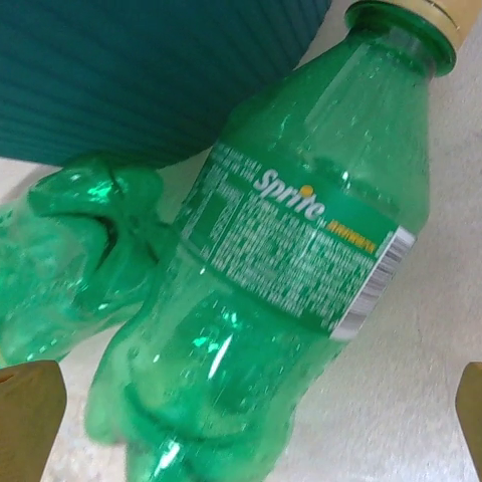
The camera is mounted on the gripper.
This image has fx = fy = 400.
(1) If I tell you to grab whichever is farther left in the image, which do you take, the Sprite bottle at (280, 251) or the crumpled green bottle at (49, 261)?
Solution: the crumpled green bottle
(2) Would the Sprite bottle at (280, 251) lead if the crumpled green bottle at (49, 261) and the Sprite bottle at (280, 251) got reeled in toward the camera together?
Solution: yes
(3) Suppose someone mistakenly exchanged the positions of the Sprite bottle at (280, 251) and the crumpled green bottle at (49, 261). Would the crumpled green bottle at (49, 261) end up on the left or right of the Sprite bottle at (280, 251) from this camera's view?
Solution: right
